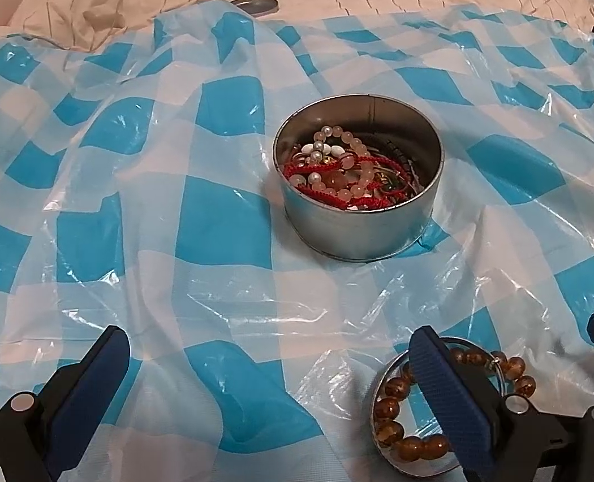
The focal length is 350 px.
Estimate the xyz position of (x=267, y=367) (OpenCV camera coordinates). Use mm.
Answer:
(-14, 61, 160)

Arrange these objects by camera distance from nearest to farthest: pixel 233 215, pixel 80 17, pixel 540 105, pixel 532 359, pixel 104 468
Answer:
pixel 104 468 < pixel 532 359 < pixel 233 215 < pixel 540 105 < pixel 80 17

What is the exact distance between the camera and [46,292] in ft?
0.59

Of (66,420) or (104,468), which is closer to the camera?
(66,420)

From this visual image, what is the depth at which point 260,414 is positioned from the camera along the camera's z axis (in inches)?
5.43

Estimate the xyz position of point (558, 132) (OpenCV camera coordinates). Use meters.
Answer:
(0.216, -0.085, 0.215)

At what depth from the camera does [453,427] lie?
8.0 cm

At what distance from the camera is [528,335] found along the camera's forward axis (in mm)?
152

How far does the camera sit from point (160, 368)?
6.35 inches

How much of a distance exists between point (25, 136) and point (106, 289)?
0.21m

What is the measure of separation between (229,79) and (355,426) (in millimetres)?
265

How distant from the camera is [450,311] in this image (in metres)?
0.17

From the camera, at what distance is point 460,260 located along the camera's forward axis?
0.18 m

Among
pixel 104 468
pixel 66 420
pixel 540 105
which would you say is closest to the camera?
pixel 66 420

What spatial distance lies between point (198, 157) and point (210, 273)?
8.3cm

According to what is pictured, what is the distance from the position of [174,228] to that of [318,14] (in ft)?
1.65

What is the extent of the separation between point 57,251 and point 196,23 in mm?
288

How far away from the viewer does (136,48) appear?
38.0 cm

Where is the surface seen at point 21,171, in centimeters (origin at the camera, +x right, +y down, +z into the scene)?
(-25.0, -6.3, 24.1)

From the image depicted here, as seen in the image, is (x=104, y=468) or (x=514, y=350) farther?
(x=514, y=350)

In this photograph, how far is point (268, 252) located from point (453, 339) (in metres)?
0.11

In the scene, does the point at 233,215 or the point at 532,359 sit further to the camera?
the point at 233,215

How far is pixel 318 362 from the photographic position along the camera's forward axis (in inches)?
6.36
